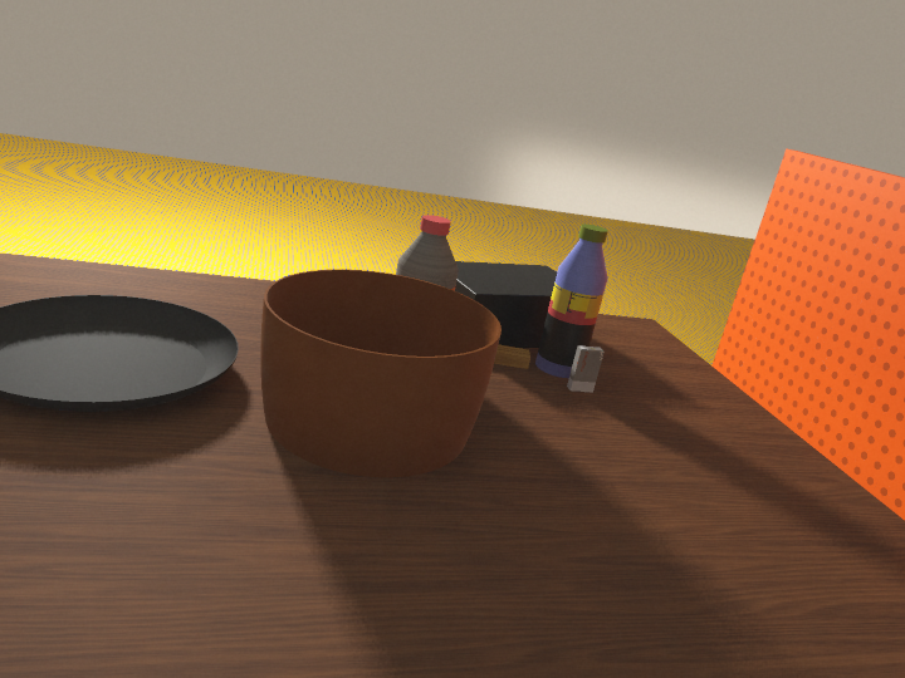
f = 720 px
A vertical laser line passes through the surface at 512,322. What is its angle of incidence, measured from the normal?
90 degrees.
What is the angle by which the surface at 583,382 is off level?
90 degrees.
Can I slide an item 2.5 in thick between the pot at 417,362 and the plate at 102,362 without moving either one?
Nope.
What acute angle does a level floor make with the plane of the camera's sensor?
69 degrees.
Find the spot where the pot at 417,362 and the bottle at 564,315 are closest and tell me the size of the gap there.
6.3 in.
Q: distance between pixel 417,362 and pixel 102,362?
12.8 in.
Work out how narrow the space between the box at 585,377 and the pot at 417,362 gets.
6.1 in.
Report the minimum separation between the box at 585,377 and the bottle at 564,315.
0.9 in.
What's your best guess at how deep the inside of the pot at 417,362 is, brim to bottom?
4.2 in.
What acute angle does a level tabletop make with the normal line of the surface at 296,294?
1 degree.
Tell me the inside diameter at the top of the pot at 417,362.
7.8 in.
